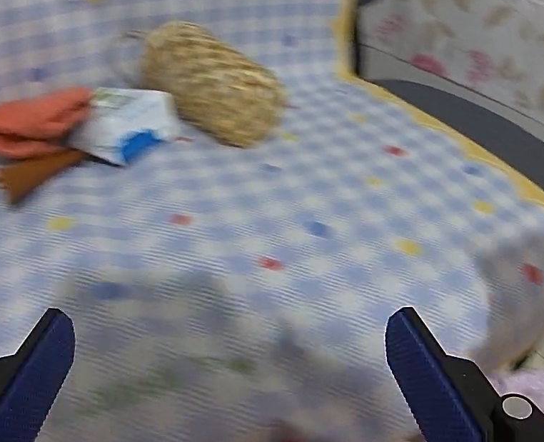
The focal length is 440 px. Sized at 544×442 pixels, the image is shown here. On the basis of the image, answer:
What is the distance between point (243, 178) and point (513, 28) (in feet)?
1.738

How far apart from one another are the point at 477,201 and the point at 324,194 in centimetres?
12.8

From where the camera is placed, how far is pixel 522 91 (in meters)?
0.598

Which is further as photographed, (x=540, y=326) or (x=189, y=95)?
(x=189, y=95)

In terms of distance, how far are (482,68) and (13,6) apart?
66.8cm

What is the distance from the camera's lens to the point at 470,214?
0.315m

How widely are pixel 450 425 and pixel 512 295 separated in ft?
0.730

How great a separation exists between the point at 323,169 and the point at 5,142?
264 mm

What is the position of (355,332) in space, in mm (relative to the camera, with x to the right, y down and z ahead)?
(45, 59, 227)

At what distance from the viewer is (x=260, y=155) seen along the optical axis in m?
0.367

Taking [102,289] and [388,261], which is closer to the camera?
[102,289]

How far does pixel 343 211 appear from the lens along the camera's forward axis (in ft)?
1.016

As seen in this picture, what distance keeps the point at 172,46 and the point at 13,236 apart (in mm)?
224

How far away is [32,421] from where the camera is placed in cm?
7.7

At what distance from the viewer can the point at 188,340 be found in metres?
0.206

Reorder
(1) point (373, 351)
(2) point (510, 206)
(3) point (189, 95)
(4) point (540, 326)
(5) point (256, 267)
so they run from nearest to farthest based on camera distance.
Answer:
(1) point (373, 351), (5) point (256, 267), (4) point (540, 326), (2) point (510, 206), (3) point (189, 95)

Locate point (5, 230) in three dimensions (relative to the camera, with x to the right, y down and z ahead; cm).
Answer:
(-18.5, 0.9, 26.8)

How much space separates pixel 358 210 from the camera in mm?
311

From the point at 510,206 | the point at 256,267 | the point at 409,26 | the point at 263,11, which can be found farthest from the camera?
the point at 409,26

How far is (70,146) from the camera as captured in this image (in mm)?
341

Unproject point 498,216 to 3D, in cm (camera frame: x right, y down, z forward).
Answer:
(17.8, -0.2, 31.4)

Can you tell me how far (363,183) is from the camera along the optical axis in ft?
1.119

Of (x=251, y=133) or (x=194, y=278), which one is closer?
(x=194, y=278)
